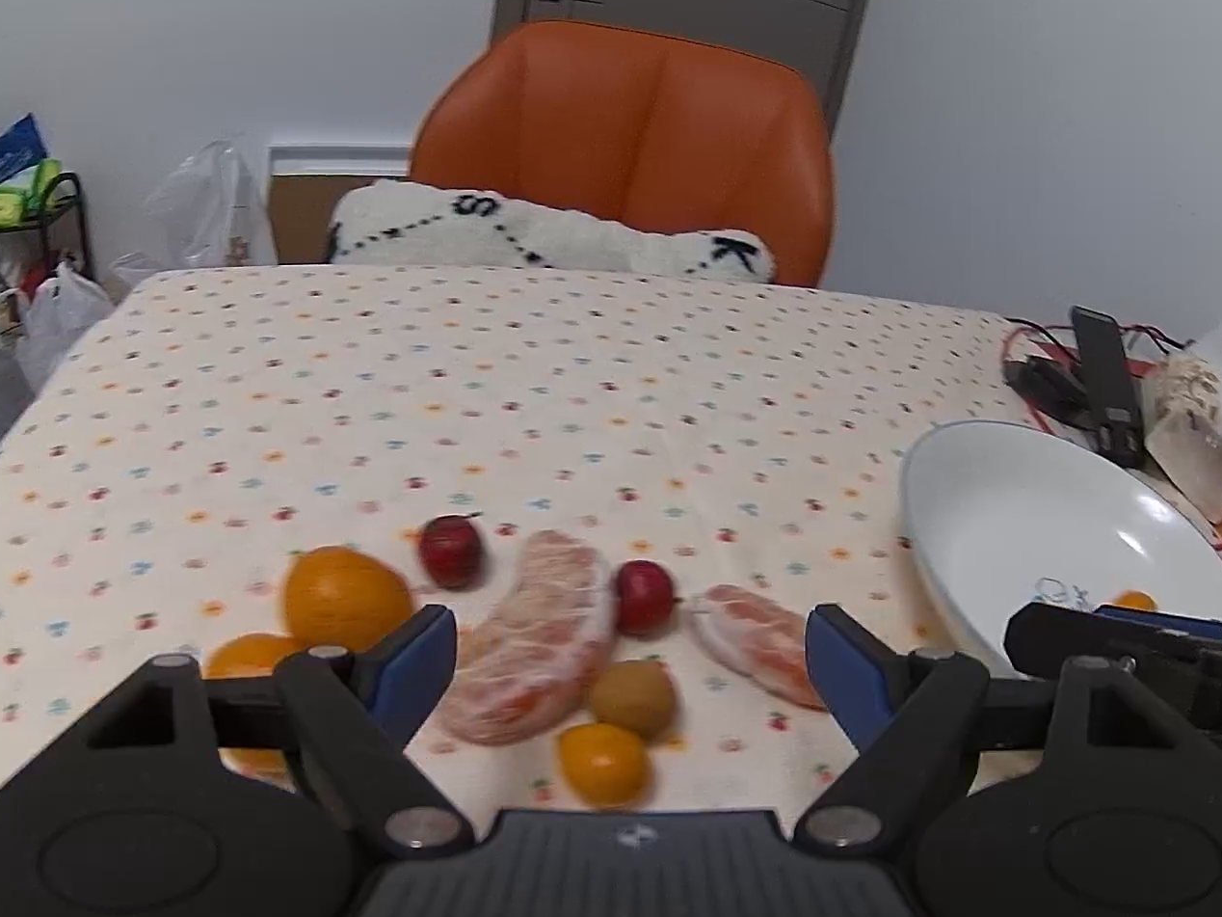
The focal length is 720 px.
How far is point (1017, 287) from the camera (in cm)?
115.0
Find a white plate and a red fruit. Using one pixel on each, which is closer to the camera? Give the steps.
White plate: pixel (1014, 514), depth ≈ 32.6 cm
Red fruit: pixel (644, 587), depth ≈ 23.8 cm
Comparison: 23.8 < 32.6
Answer: red fruit
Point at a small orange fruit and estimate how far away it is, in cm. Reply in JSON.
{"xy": [606, 766], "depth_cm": 18.4}
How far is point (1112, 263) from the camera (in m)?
0.94
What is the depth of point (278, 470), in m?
0.28
